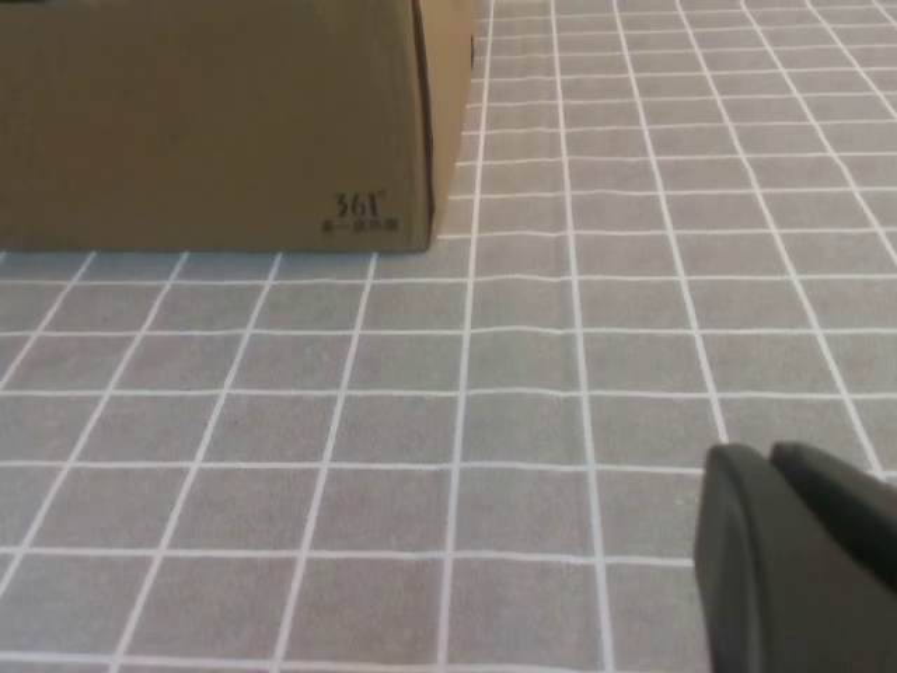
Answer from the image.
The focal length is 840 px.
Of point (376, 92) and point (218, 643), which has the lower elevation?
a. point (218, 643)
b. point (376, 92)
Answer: a.
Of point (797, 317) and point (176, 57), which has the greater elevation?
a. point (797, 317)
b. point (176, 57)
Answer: b.
